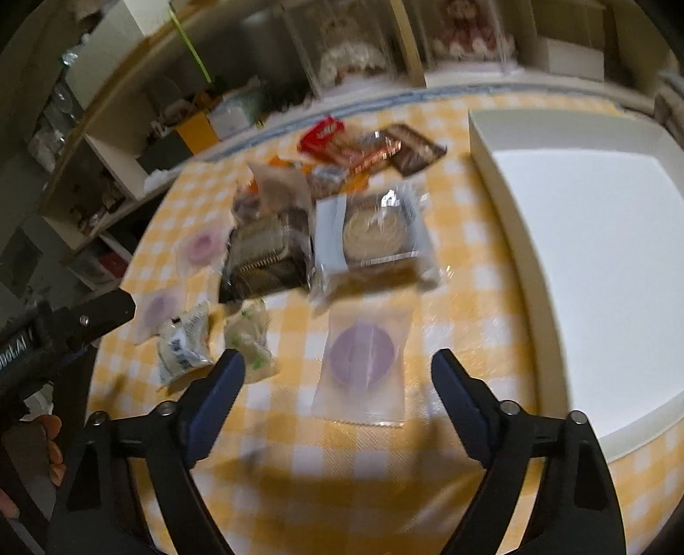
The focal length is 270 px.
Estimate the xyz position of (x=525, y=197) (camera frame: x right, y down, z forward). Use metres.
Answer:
(0.154, -0.067, 0.182)

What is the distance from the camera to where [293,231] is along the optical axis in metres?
0.198

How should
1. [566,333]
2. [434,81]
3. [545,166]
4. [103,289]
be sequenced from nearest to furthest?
1. [566,333]
2. [545,166]
3. [434,81]
4. [103,289]

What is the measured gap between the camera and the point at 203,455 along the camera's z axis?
0.210ft

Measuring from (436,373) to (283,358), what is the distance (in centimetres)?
11.2

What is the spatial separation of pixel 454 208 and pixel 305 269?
4.96 inches

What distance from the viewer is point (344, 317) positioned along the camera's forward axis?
0.182 metres

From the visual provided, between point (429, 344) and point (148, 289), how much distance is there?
11.83 inches

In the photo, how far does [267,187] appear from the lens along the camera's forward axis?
23.0 cm

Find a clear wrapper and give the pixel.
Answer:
(364, 355)

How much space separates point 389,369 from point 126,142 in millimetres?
786

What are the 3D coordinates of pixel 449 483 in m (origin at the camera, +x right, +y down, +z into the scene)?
(0.060, 0.113, 0.108)

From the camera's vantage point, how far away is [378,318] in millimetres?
174

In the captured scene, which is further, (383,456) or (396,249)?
(396,249)

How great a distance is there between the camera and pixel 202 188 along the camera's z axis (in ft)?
1.114

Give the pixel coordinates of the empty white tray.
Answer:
(597, 263)

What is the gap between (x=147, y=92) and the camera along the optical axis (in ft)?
1.623

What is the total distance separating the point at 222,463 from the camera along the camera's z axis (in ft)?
0.475

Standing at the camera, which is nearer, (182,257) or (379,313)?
(379,313)
